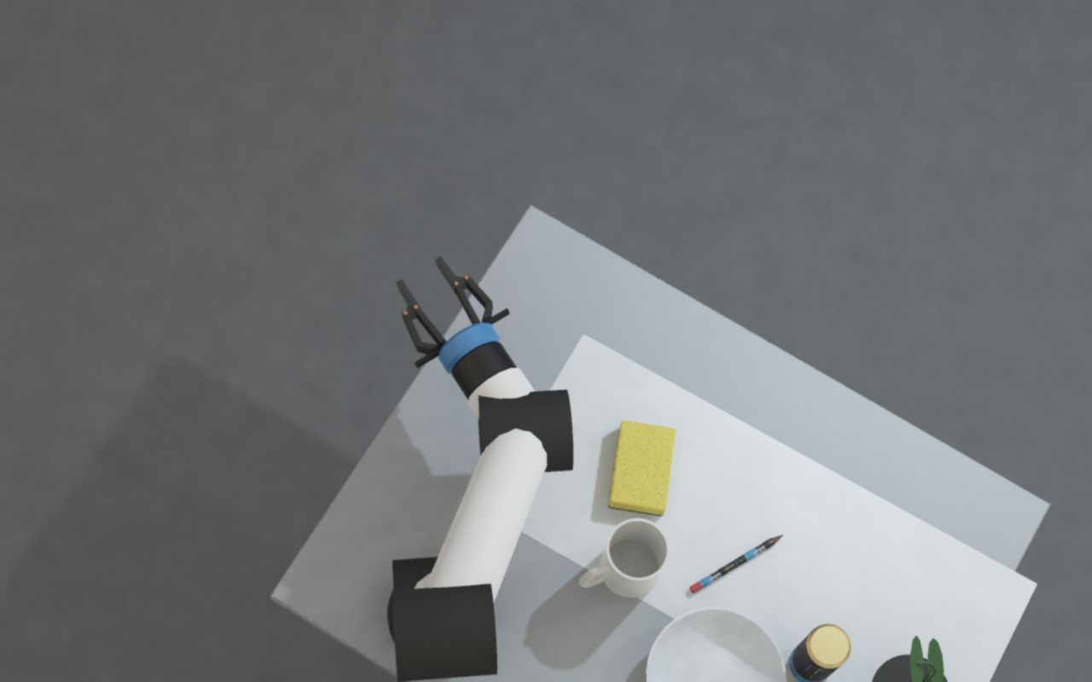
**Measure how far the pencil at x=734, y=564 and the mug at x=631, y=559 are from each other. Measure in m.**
0.13

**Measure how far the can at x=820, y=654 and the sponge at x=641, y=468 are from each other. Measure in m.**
0.34

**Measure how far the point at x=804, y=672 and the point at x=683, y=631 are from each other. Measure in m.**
0.16

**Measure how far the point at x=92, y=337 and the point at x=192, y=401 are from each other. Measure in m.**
0.20

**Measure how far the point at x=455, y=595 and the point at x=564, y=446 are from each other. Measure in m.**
0.29

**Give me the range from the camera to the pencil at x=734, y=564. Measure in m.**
2.44

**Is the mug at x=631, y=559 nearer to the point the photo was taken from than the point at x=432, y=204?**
Yes

